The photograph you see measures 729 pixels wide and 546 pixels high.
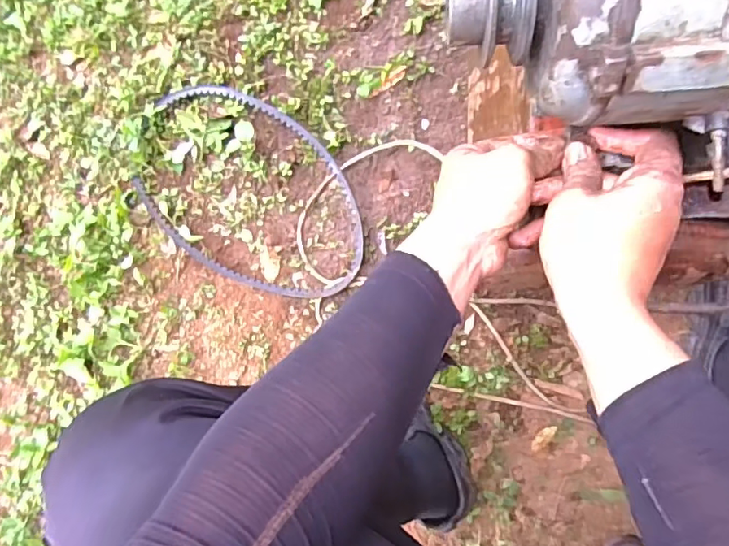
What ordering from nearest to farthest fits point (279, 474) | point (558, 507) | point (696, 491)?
point (279, 474) → point (696, 491) → point (558, 507)

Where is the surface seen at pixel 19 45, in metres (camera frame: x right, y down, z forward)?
(-0.511, -0.337, 0.767)

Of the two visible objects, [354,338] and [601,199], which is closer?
[354,338]

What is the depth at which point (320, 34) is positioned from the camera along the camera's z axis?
779mm

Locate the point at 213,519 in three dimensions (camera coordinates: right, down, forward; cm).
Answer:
(-6.6, 10.8, 23.3)

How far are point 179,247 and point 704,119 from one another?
658 mm

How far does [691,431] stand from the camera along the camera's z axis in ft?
0.95

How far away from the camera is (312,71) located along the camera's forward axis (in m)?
0.77

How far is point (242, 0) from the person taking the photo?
30.85 inches

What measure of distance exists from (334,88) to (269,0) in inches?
6.43

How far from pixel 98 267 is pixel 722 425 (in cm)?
74.7

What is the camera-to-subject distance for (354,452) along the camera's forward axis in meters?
0.28

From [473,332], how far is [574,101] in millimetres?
461

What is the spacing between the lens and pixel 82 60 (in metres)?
0.78

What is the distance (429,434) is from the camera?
657 mm

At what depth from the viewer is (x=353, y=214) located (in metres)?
0.76

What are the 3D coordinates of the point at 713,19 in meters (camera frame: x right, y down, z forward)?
(0.164, -0.120, 0.273)

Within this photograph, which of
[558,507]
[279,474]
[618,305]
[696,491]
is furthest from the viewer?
[558,507]

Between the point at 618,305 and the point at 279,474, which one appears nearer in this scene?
the point at 279,474

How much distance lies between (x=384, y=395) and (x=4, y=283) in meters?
0.73

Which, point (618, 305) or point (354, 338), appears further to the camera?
point (618, 305)

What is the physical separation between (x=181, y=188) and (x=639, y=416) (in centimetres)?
67.1

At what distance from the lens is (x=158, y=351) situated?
77.9 centimetres
